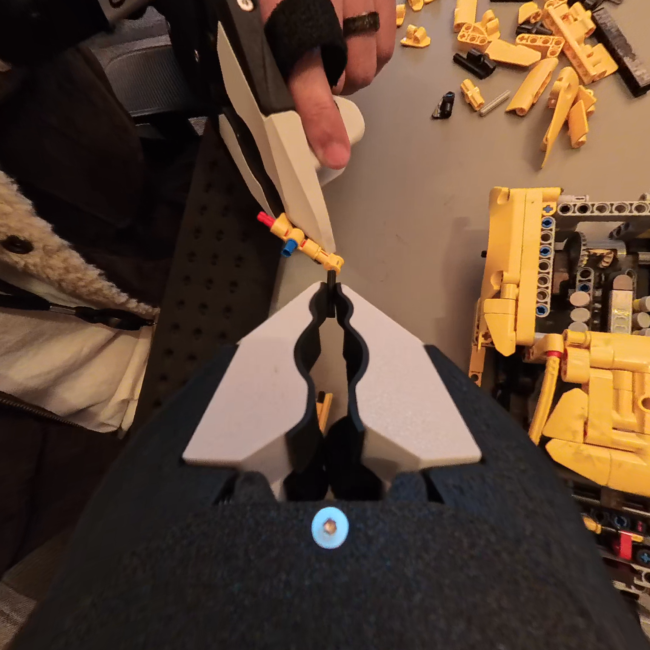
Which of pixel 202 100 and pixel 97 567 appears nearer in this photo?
pixel 97 567

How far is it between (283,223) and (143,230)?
0.702ft

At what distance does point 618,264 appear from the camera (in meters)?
0.162

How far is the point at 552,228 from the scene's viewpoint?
0.518 ft

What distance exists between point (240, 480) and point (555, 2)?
13.69 inches

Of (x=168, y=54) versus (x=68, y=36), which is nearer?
(x=68, y=36)

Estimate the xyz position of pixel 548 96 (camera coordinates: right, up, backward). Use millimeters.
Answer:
(160, 163, -207)

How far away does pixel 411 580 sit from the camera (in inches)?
1.74

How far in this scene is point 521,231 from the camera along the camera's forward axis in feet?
0.521

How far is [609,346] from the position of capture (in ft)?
0.406

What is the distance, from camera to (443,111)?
0.739 ft

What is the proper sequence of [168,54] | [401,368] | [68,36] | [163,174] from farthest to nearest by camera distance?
[168,54] → [163,174] → [68,36] → [401,368]

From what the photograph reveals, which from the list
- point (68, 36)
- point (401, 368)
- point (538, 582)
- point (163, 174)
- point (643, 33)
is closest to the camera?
point (538, 582)

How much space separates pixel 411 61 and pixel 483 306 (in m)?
0.224

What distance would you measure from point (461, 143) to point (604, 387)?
0.629 feet

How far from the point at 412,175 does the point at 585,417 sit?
0.636ft

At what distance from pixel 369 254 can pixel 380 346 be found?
155mm

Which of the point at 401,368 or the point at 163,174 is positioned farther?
the point at 163,174

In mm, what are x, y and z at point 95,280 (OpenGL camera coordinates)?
(-161, 32, -220)

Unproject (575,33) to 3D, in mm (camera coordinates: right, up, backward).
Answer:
(173, 201, -199)

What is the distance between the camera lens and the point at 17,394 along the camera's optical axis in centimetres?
24.9

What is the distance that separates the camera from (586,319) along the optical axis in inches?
5.91

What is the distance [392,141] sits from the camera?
24.2 centimetres
